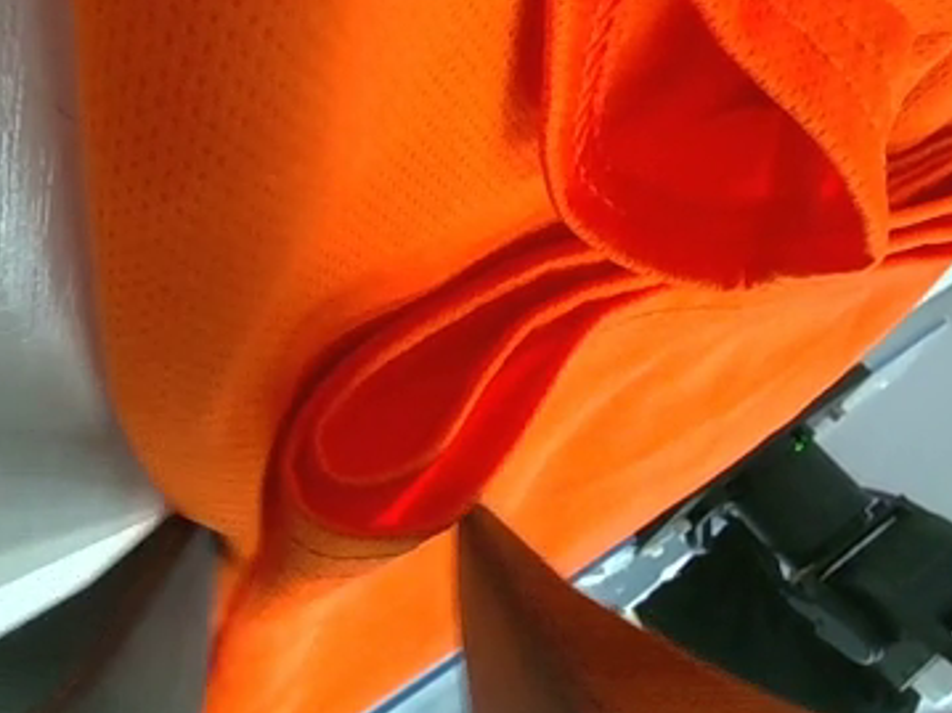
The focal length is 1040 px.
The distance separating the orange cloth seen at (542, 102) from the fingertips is 67 millimetres.
